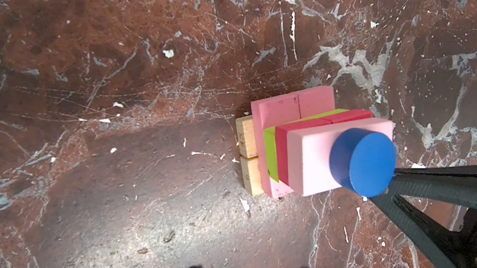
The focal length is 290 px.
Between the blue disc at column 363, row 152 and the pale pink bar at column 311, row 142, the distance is 2.4 cm.
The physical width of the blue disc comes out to 3.3 cm.
